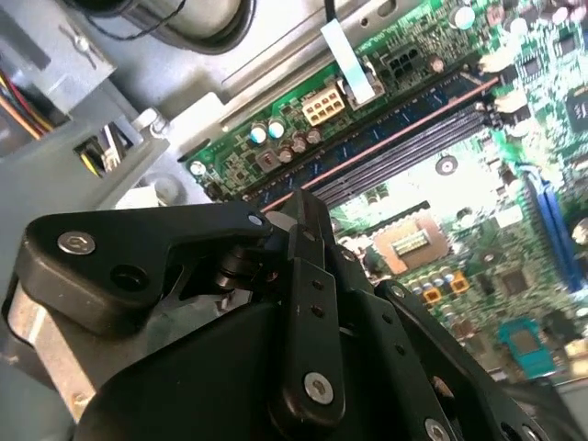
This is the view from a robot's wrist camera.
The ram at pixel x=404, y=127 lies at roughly 15.8 centimetres from the camera.
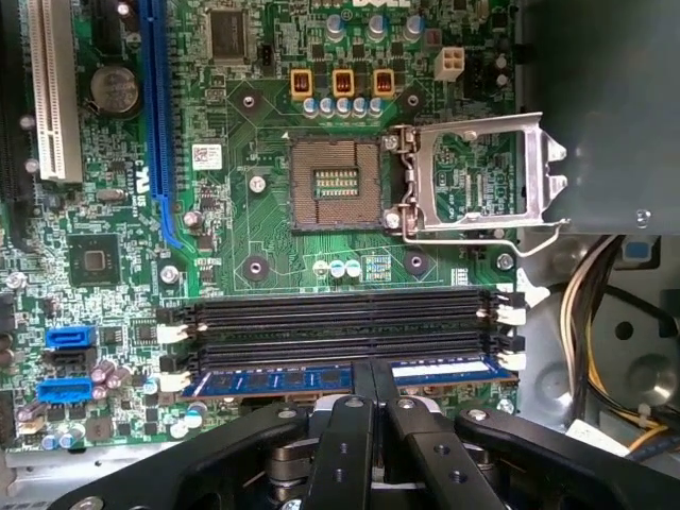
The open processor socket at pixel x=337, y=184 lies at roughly 19.4 centimetres from the camera.
